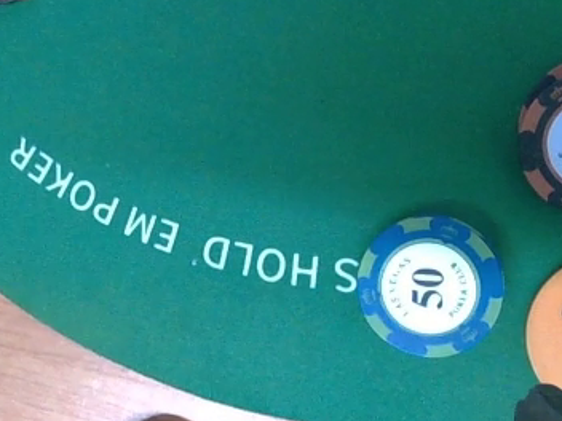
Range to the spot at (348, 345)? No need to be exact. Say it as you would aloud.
twenty centimetres
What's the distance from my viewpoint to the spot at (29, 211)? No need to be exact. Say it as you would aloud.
twenty-two centimetres
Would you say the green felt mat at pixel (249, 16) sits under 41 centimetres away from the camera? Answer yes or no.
yes
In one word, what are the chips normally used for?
Betting
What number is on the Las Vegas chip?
The chip shows the number 50.
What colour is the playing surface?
Dark green
